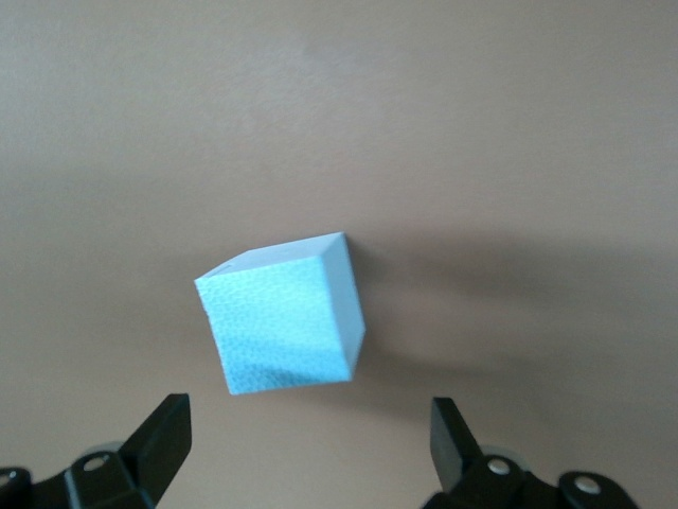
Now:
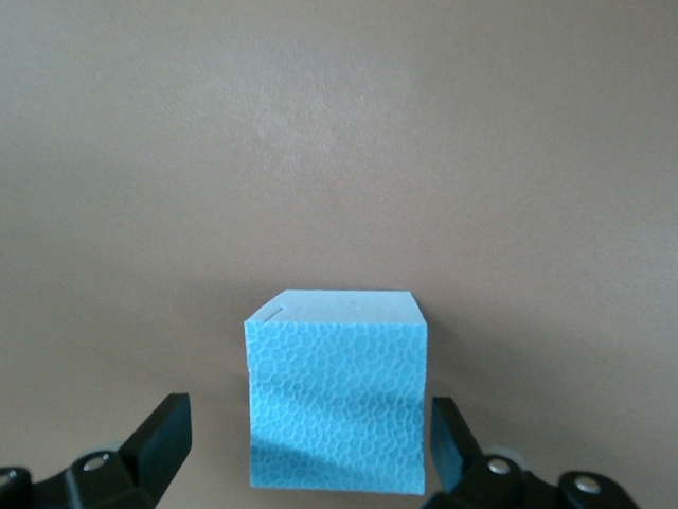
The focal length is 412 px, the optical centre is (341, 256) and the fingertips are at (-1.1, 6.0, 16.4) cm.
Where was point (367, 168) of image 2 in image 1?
[284, 138]
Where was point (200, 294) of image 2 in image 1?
[185, 269]
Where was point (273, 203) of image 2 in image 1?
[220, 183]
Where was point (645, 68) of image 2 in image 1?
out of view
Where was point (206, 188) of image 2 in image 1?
[167, 184]
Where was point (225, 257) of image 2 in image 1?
[195, 235]
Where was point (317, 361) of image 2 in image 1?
[250, 298]
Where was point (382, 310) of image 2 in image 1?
[302, 251]
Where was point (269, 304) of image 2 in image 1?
[223, 264]
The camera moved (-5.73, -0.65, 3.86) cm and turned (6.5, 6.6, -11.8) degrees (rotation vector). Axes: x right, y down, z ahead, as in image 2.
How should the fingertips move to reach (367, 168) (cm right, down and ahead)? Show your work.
Same point in image 1: (284, 138)
Lens distortion: small
With the camera's turn undone = (284, 138) rotated by (-6.5, -6.6, 11.8) degrees = (258, 171)
Parallax in x = 258 - 367 = -109 px
Pixels from centre = 258 - 341 = -83 px
Depth = (focal length * move right - pixels from centre * move ahead) / parallax = (412 * (-5.73) - (-83) * 3.86) / (-109) = (-2360.76 - (-320.38)) / (-109) = -2040.38 / (-109) = 18.7 cm
Right of the camera = (x - centre x) * depth / focal length = (367 - 341) * 18.7 / 412 = 1.2 cm
Down from the camera = (y - centre y) * depth / focal length = (168 - 256) * 18.7 / 412 = -4.0 cm
Offset = (right, down, depth) - fingertips = (1.2, -4.0, 18.7) - (-1.1, 6.0, 16.4) = (2.3, -10.0, 2.3) cm
Would closing now pinch that exact spot? no
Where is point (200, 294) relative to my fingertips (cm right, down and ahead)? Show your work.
Same point in image 1: (185, 269)
Lens distortion: small
With the camera's turn undone = (185, 269) rotated by (-6.5, -6.6, 11.8) degrees = (123, 278)
Parallax in x = 123 - 200 = -77 px
Pixels from centre = 123 - 341 = -218 px
Depth = (focal length * move right - pixels from centre * move ahead) / parallax = (412 * (-5.73) - (-218) * 3.86) / (-77) = (-2360.76 - (-841.48)) / (-77) = -1519.28 / (-77) = 19.7 cm
Right of the camera = (x - centre x) * depth / focal length = (200 - 341) * 19.7 / 412 = -6.7 cm
Down from the camera = (y - centre y) * depth / focal length = (294 - 256) * 19.7 / 412 = 1.8 cm
Offset = (right, down, depth) - fingertips = (-6.7, 1.8, 19.7) - (-1.1, 6.0, 16.4) = (-5.6, -4.2, 3.3) cm
Would closing now pinch that exact spot? no
